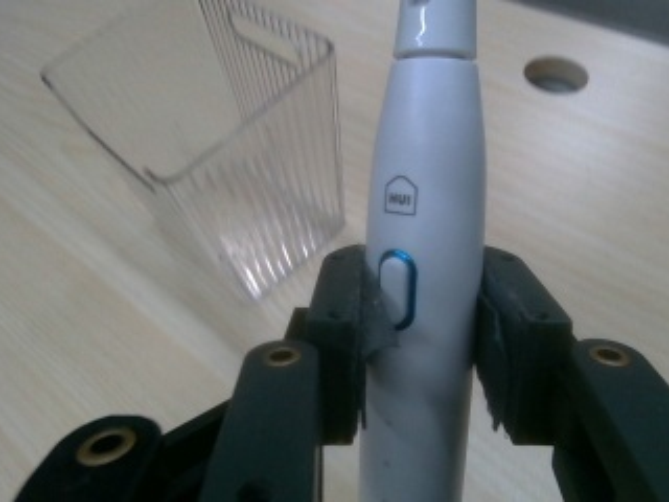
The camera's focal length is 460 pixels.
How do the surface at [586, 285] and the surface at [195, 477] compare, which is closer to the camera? The surface at [195, 477]
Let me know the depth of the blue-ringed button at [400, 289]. About 3.4 inches
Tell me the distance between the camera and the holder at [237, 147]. About 6.8 inches
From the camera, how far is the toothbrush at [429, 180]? About 3.3 inches
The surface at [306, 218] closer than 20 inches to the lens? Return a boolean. True
